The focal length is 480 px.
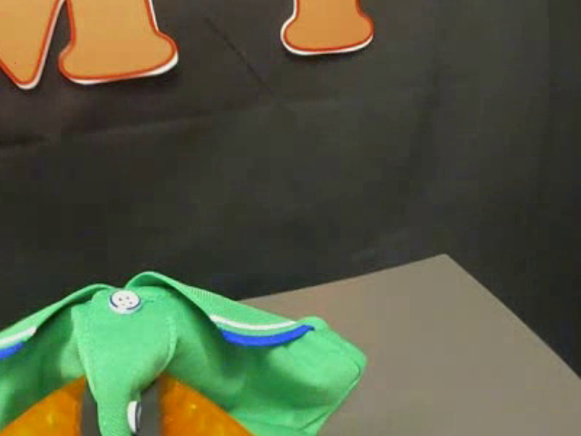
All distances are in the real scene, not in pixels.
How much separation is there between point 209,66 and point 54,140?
0.762ft

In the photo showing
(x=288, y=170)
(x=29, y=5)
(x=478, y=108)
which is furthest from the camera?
(x=478, y=108)

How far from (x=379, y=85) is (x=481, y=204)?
1.251 feet

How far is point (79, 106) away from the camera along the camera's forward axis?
0.537 metres

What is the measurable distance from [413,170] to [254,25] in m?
0.385

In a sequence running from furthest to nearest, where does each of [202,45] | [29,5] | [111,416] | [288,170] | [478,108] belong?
[478,108], [288,170], [202,45], [29,5], [111,416]

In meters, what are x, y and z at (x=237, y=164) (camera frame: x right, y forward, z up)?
(-0.073, 0.662, 0.085)

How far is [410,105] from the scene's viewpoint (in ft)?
2.432

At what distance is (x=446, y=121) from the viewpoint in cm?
78.7

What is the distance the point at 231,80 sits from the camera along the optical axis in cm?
60.5

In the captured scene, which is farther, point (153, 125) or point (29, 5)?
point (153, 125)

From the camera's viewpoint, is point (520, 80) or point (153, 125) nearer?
point (153, 125)

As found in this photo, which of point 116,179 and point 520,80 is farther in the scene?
point 520,80

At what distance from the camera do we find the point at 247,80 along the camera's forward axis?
614mm

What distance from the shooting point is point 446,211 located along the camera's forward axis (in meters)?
0.879

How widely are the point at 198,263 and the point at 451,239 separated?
510 millimetres

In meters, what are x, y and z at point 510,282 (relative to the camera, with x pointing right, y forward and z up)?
(0.569, 1.098, -0.185)

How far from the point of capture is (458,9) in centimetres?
70.9

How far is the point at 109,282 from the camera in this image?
2.176 feet

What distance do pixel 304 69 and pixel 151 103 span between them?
22.2 cm

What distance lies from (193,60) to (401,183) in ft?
1.376

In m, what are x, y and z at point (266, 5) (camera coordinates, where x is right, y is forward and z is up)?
(-0.013, 0.579, 0.319)

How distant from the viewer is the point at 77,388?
0.420ft
